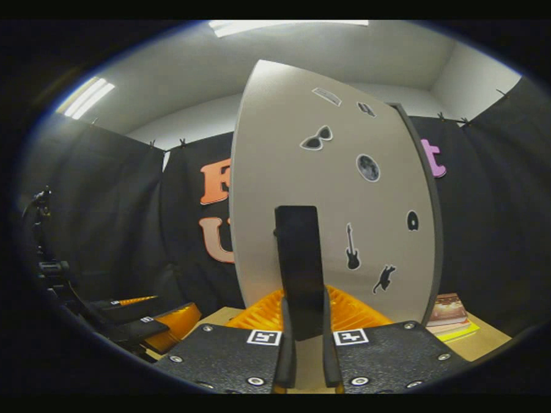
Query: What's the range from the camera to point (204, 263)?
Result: ~99.3 cm
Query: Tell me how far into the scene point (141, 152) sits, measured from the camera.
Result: ~114.4 cm
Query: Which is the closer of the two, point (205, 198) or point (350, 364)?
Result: Point (350, 364)
